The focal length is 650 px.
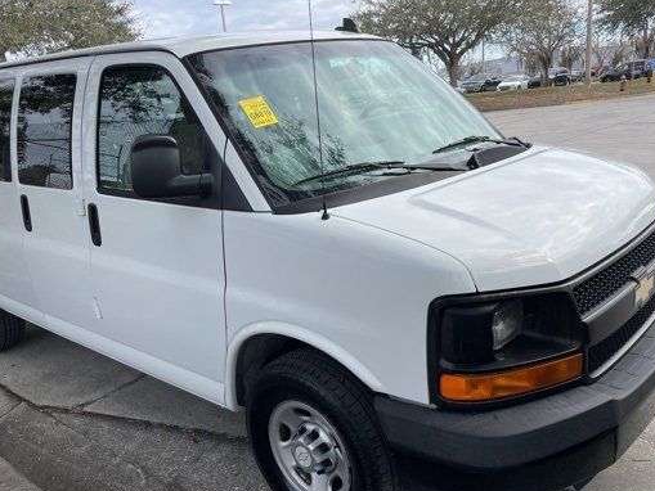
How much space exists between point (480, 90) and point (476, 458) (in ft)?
199

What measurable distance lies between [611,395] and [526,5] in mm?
36345

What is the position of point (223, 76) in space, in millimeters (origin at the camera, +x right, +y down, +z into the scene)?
(-450, -729, 2802)

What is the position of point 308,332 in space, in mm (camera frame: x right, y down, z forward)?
(-72, 323, 2409)

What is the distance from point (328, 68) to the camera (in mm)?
3150

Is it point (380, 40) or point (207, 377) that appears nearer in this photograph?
point (207, 377)

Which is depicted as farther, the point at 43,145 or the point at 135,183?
the point at 43,145

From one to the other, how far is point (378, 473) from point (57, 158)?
244 cm

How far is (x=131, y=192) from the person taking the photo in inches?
121

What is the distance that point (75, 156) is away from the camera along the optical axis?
11.1 feet

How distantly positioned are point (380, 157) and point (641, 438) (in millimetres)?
1901

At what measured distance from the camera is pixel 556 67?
76.8 m

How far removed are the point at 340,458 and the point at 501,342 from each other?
2.76 feet

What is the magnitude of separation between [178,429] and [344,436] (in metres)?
1.62

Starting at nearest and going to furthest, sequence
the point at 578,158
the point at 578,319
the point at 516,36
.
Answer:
the point at 578,319 → the point at 578,158 → the point at 516,36

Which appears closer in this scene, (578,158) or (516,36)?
(578,158)

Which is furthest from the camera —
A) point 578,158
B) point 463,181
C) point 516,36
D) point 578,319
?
point 516,36

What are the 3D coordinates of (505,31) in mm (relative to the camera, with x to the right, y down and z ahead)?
(9904, -11976, 37133)

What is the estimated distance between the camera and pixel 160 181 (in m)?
2.52

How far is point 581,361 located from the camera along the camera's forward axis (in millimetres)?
2203

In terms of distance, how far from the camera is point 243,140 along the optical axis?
104 inches

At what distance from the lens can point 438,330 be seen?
2083 mm

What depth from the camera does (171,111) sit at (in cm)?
289
